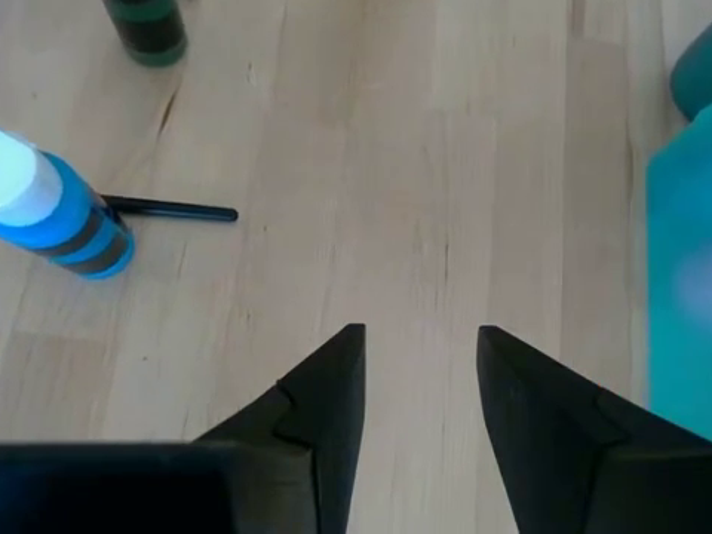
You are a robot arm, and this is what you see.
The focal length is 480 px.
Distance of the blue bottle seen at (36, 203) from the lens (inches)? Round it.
6 inches
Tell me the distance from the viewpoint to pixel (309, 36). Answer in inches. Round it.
11 inches
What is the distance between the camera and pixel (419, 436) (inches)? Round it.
10 inches
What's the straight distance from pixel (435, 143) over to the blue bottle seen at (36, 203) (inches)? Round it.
8 inches
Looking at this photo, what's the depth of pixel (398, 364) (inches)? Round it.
10 inches
